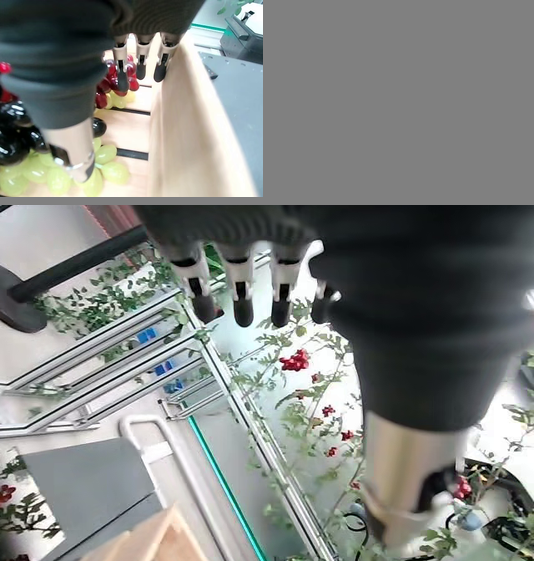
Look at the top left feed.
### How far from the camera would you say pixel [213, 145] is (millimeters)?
64 millimeters

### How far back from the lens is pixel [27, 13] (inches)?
1.5 inches

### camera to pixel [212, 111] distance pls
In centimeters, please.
7.2 centimeters

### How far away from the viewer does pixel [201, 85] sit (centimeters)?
8.6 centimeters

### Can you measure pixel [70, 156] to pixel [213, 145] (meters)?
0.075 meters

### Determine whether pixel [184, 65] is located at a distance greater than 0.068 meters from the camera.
yes

